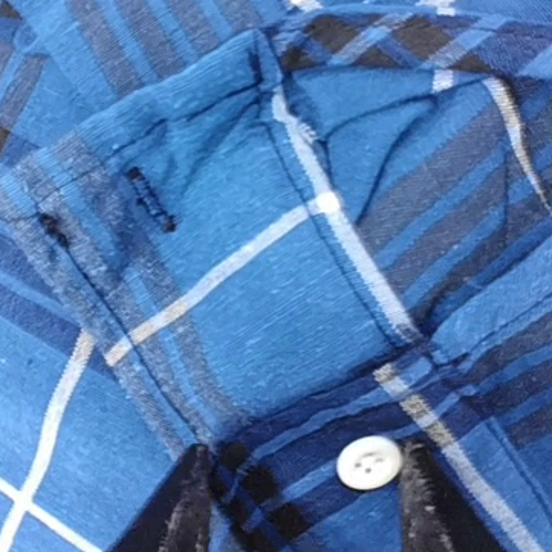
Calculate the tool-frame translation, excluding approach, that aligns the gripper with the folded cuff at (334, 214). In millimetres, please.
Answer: right: 5 and up: 45
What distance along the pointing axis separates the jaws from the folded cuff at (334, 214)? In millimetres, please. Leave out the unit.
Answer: 22
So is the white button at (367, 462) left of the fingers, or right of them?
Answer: right
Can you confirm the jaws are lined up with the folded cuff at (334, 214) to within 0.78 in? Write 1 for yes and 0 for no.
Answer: 0
